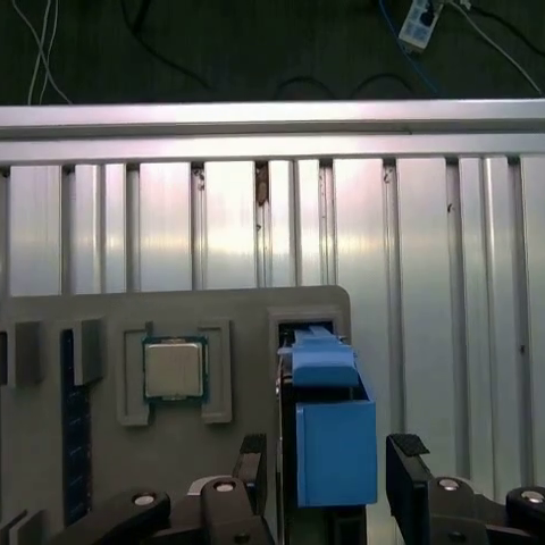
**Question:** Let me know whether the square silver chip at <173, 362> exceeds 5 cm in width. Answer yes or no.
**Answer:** no

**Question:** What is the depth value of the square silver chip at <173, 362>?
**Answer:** 25 cm

